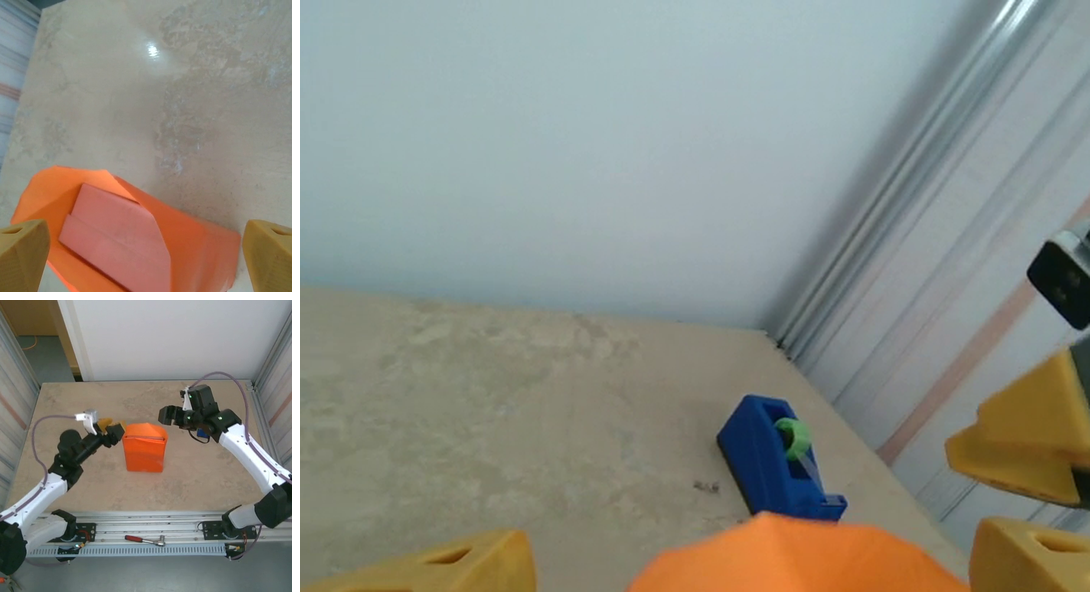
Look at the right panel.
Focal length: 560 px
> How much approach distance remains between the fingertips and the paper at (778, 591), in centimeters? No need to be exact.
10 centimeters
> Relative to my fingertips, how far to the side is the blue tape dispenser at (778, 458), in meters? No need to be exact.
right 0.03 meters
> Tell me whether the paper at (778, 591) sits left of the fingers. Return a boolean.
false
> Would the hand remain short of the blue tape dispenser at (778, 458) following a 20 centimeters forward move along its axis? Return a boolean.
true
